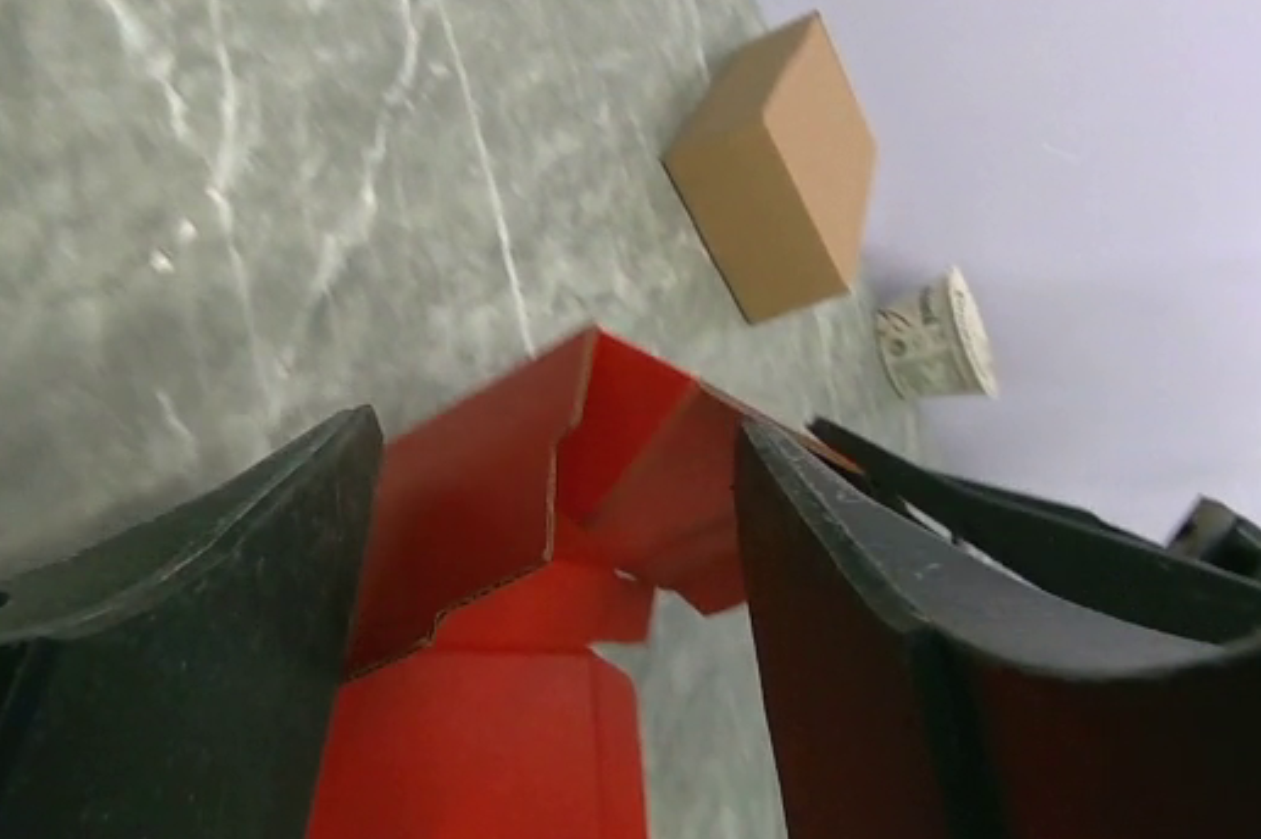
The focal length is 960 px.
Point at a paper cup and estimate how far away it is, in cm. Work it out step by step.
Location: (930, 335)
Opposite edges: (916, 294), (949, 393)
Size in the image = sqrt((949 - 916)^2 + (393 - 294)^2) = 104 px
Physical size: about 6.9 cm
Distance from the camera = focal length * physical size / size in the image = 960 * 6.9 / 104 = 63.7 cm
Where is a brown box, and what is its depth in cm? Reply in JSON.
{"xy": [769, 164], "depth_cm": 40.9}
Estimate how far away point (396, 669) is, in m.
0.22
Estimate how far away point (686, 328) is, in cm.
40.2
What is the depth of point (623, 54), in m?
0.43
